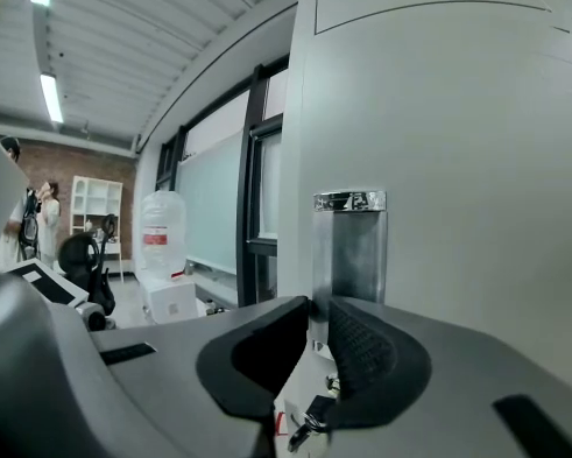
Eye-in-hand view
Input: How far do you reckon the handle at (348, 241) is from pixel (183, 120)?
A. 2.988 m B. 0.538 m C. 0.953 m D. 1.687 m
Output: A
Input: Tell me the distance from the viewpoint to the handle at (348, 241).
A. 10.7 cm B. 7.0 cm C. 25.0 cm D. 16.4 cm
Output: A
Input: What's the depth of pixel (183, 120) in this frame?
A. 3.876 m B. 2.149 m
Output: B
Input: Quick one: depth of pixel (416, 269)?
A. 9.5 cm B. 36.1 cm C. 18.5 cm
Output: A
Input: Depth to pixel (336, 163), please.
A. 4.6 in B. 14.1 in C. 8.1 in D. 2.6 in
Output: A
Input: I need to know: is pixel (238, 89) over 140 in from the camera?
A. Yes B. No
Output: B
